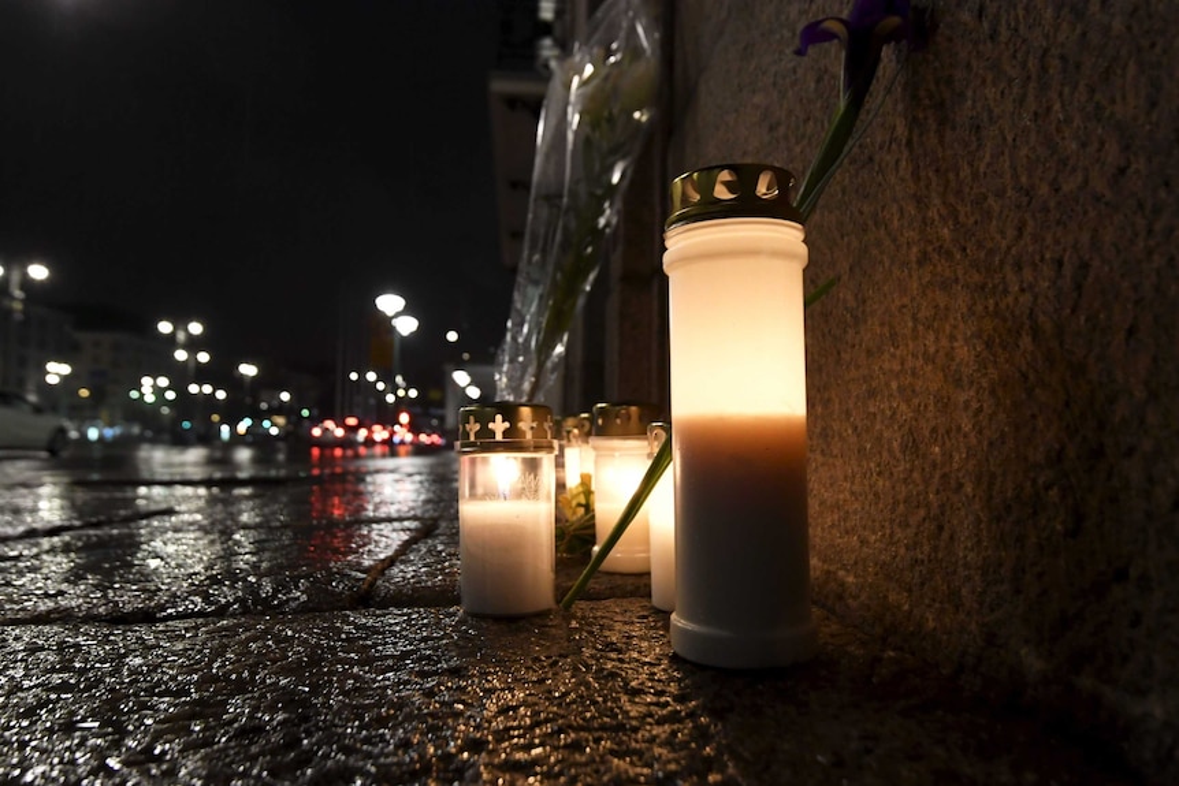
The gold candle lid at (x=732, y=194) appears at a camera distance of 394 mm.
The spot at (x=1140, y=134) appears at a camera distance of 309 mm.
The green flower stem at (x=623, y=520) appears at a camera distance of 459 mm.
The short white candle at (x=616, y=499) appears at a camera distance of 611 mm.
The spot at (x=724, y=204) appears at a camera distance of 392 mm.
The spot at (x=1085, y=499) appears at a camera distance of 328 mm.
